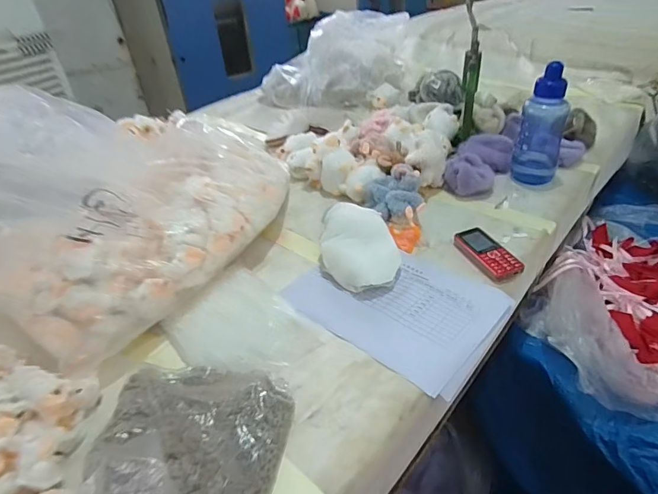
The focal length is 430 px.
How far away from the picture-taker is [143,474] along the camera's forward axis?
1.294 feet

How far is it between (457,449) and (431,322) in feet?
1.421

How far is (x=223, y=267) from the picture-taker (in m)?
0.710

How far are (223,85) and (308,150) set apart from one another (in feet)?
5.426

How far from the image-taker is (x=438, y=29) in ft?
5.731

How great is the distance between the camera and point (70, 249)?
598 millimetres

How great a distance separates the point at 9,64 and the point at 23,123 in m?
1.305

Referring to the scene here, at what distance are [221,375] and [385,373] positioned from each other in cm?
20.9

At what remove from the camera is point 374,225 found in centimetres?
73.0

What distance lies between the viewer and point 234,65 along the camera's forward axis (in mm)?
2364

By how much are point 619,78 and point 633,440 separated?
1.083 metres

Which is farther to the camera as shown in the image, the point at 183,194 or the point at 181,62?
the point at 181,62

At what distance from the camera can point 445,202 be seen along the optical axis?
2.845 feet

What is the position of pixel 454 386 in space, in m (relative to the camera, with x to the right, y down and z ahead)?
(0.161, 0.178, 0.538)

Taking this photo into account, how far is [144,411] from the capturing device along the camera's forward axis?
50.5 cm

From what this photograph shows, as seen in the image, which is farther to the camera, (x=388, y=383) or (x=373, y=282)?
(x=373, y=282)

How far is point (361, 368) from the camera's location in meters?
0.562

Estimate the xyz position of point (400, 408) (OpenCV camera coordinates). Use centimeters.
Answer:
(8.5, 19.1, 50.4)

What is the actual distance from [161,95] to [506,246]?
2248 millimetres

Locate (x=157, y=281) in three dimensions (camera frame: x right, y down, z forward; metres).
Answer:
(-0.232, 0.047, 0.602)

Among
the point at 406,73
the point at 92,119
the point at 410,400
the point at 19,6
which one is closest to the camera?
the point at 410,400

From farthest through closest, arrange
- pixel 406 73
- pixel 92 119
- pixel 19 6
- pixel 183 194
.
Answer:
1. pixel 19 6
2. pixel 406 73
3. pixel 92 119
4. pixel 183 194

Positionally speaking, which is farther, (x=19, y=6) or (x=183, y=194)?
(x=19, y=6)
